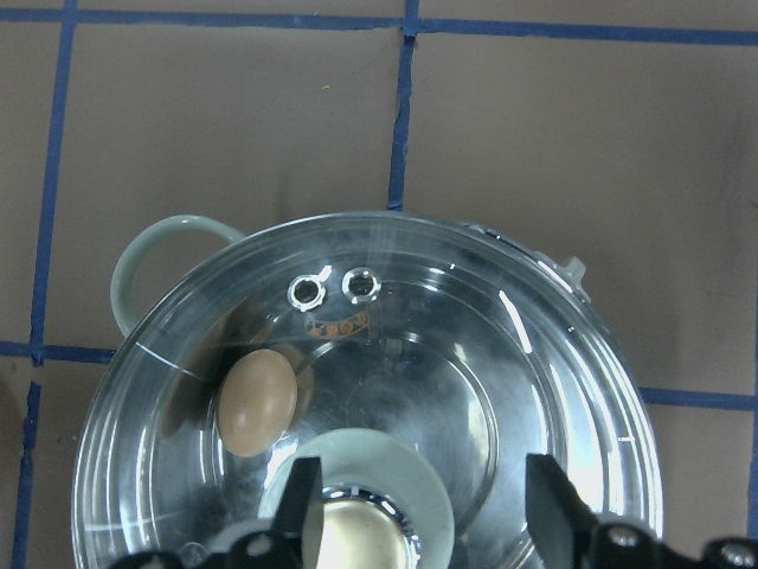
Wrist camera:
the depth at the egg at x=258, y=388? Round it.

29 centimeters

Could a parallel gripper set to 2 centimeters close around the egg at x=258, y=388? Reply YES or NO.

NO

